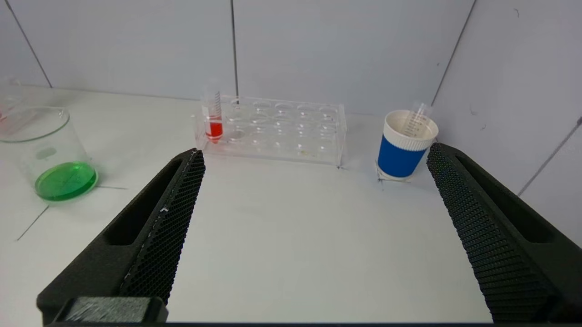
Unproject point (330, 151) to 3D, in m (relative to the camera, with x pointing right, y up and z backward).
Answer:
(0.062, 0.026, -0.500)

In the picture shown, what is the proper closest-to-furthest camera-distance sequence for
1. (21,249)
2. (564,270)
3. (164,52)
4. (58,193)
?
(564,270) < (21,249) < (58,193) < (164,52)

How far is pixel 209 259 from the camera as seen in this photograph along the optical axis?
35.0 cm

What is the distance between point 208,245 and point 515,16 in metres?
0.491

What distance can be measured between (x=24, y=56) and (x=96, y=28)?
17.9 centimetres

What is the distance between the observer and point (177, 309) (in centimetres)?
30.5

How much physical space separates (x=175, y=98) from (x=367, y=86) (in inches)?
15.60

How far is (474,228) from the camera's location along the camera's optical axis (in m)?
0.093

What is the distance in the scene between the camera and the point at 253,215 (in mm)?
403

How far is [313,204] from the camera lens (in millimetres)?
427

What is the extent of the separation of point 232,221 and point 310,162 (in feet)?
0.552

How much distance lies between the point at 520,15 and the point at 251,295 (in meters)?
0.476

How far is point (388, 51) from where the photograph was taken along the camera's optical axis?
53.6cm

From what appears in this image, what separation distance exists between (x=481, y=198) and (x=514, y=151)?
35.4cm

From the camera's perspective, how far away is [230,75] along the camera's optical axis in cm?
58.4

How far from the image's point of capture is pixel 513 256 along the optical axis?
0.247 ft

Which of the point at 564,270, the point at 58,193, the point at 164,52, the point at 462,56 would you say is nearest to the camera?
the point at 564,270

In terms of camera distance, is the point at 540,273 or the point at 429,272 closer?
the point at 540,273

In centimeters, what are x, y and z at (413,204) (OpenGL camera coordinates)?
(17.8, -5.5, -44.0)

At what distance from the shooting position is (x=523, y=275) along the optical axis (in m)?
0.072

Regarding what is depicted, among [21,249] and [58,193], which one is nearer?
[21,249]

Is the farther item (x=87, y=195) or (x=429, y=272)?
(x=87, y=195)

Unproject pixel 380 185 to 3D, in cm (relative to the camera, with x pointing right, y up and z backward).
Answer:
(13.7, -2.8, -46.4)
